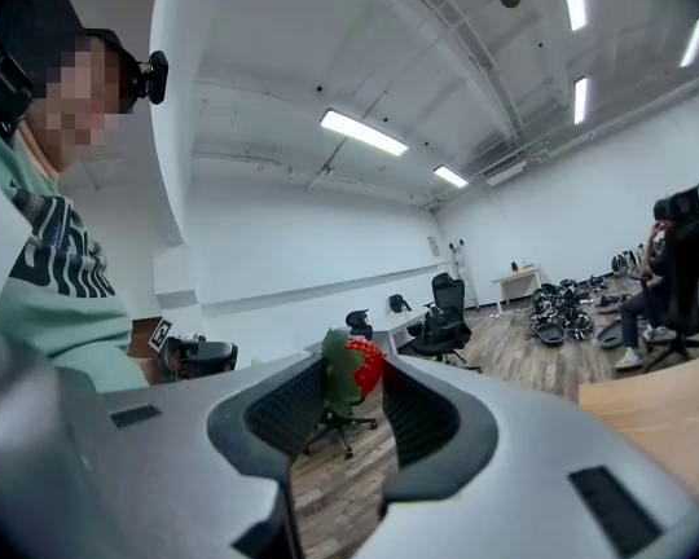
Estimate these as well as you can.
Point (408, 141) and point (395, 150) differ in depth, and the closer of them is point (395, 150).
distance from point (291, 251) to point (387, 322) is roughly 1.64 m
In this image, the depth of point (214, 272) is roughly 2.05 m.
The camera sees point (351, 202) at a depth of 3.47 m.
